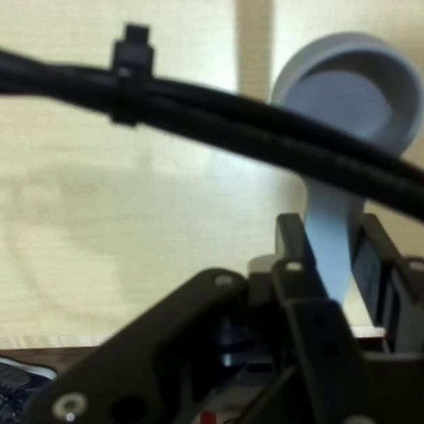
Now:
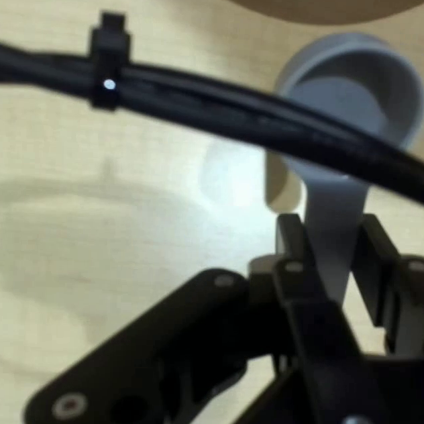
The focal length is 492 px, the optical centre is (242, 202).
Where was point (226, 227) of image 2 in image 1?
[191, 76]
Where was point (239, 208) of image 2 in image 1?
[199, 53]
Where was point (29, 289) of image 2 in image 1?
[17, 162]
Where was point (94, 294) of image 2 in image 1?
[78, 161]
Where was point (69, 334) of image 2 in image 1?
[64, 205]
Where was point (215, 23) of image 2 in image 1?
out of view
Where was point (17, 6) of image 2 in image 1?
out of view
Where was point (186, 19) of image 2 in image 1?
out of view
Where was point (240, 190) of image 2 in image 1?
[197, 33]
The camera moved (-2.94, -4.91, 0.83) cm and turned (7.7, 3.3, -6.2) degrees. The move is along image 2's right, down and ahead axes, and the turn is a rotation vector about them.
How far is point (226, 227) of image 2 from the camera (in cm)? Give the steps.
Same point in image 1: (191, 76)
Lens distortion: small
With the camera's turn undone = (191, 76) rotated by (-7.7, -3.3, 6.2) degrees = (174, 138)
Disparity in y = 138 − 227 = -89 px
Pixels from centre = 138 − 202 = -64 px
Depth = (focal length × move down − pixels from centre × move ahead) ÷ disparity = (492 × (-4.91) − (-64) × 0.83) ÷ (-89) = (-2415.72 − (-53.12)) ÷ (-89) = -2362.6 ÷ (-89) = 26.5 cm
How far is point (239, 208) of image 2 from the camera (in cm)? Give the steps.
Same point in image 1: (199, 53)
Lens distortion: small
With the camera's turn undone = (199, 53) rotated by (-7.7, -3.3, 6.2) degrees = (185, 117)
Disparity in y = 117 − 208 = -91 px
Pixels from centre = 117 − 202 = -85 px
Depth = (focal length × move down − pixels from centre × move ahead) ÷ disparity = (492 × (-4.91) − (-85) × 0.83) ÷ (-91) = (-2415.72 − (-70.55)) ÷ (-91) = -2345.17 ÷ (-91) = 25.8 cm
